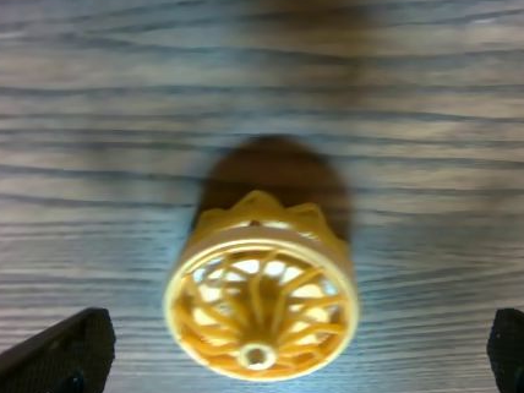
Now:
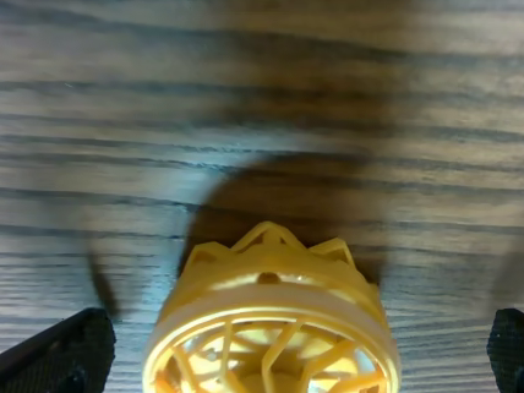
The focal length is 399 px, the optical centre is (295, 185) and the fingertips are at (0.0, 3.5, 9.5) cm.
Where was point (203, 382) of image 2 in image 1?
[211, 307]
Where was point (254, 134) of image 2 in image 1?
[242, 122]
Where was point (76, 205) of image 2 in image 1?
[111, 180]
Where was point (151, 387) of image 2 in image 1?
[170, 311]
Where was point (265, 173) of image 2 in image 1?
[253, 151]
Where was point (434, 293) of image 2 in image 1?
[393, 249]
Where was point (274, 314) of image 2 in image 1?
[257, 246]
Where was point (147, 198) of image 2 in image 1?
[166, 174]
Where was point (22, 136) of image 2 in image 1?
[76, 129]
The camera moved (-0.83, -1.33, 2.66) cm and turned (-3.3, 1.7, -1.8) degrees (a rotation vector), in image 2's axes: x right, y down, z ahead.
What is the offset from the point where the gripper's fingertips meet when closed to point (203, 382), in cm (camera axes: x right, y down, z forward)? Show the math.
Same point in image 1: (211, 307)
Lens distortion: small
With the camera's turn undone = (211, 307) rotated by (3.3, -1.7, 1.8) degrees = (197, 280)
Shift in y = 280 − 382 = -102 px
Pixels from centre = 280 − 185 = 95 px
Depth = (focal length × move down − pixels from centre × move ahead) / shift = (399 × (-1.33) − 95 × 2.66) / (-102) = (-530.67 − 252.7) / (-102) = -783.37 / (-102) = 7.7 cm
Right of the camera = (x − centre x) × depth / focal length = (203 − 295) × 7.7 / 399 = -1.8 cm
Down from the camera = (y − centre y) × depth / focal length = (382 − 185) × 7.7 / 399 = 3.8 cm
From the fingertips = (right, down, depth) − fingertips = (-1.8, 3.8, 7.7) − (0.0, 3.5, 9.5) = (-1.8, 0.3, -1.8) cm
Between the fingers? yes
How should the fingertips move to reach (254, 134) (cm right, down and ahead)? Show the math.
Same point in image 1: (242, 122)
Lens distortion: small
With the camera's turn undone = (242, 122) rotated by (3.3, -1.7, 1.8) degrees = (232, 96)
Shift in y = 96 − 134 = -38 px
Pixels from centre = 96 − 185 = -89 px
Depth = (focal length × move down − pixels from centre × move ahead) / shift = (399 × (-1.33) − (-89) × 2.66) / (-38) = (-530.67 − (-236.74)) / (-38) = -293.93 / (-38) = 7.7 cm
Right of the camera = (x − centre x) × depth / focal length = (254 − 295) × 7.7 / 399 = -0.8 cm
Down from the camera = (y − centre y) × depth / focal length = (134 − 185) × 7.7 / 399 = -1.0 cm
From the fingertips = (right, down, depth) − fingertips = (-0.8, -1.0, 7.7) − (0.0, 3.5, 9.5) = (-0.8, -4.5, -1.8) cm
Between the fingers? no
